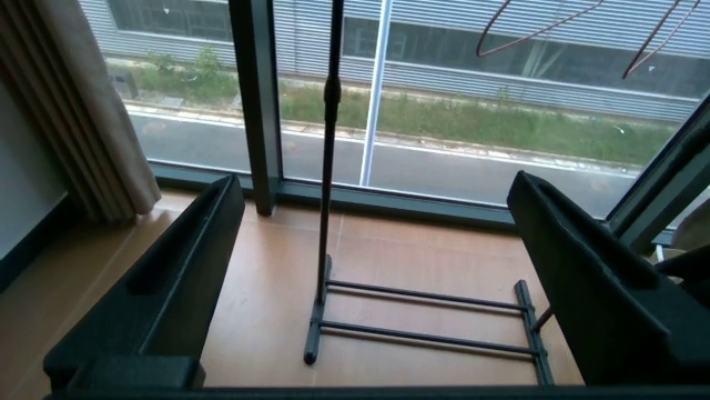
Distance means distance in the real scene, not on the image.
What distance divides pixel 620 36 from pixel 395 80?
70.4 cm

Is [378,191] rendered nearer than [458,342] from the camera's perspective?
No

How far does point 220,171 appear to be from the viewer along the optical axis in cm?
164.4

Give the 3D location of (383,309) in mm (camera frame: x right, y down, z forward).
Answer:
(108, 387, 1287)

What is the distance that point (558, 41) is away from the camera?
3.759 ft

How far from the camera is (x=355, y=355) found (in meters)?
1.16

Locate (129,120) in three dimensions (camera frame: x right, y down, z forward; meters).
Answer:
(-0.762, -0.271, 1.229)

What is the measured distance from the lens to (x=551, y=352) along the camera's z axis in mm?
1218

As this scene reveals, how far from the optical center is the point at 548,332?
1.27 m

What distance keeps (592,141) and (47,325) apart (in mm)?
2012

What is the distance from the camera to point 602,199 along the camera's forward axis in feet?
5.07

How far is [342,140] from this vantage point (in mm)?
1481

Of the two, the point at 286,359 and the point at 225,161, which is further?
the point at 225,161

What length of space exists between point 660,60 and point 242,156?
154.7 cm

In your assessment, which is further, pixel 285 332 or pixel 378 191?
pixel 378 191

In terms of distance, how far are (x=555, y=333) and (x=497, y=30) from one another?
1.04 metres

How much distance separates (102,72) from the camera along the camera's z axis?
3.567ft

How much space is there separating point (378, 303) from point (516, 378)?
1.614 feet

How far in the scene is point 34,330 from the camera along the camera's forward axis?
3.777 feet

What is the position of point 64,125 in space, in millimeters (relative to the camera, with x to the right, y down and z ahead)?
(-959, -250, 1198)

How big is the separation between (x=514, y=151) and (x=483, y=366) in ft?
2.65
